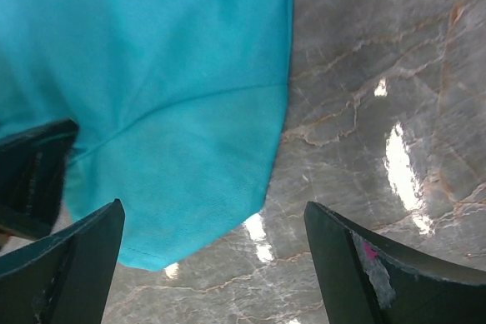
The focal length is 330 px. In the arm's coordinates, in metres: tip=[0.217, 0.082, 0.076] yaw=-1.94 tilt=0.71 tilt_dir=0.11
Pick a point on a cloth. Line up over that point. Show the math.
Cloth: at (164, 56)
Spot straight below the gripper: (249, 174)
Gap right in the picture ≈ -0.055 m
Gap up in the picture ≈ 0.072 m
Picture right, in the arm's axes = (cos(yaw), sin(yaw)) = (cos(-1.94), sin(-1.94)) = (-0.361, -0.933)
Picture up, in the arm's axes = (-sin(yaw), cos(yaw)) = (0.933, -0.361)
Move = gap right · picture right + gap up · picture up = -0.055 · (-0.361, -0.933) + 0.072 · (0.933, -0.361) = (0.087, 0.025) m
Goal = tip + move = (0.217, 0.082) + (0.087, 0.025) = (0.304, 0.107) m
Length of the move = √(0.087² + 0.025²) = 0.091 m
Lined up before moving (within 0.02 m)? 0.091 ≥ 0.02, so no
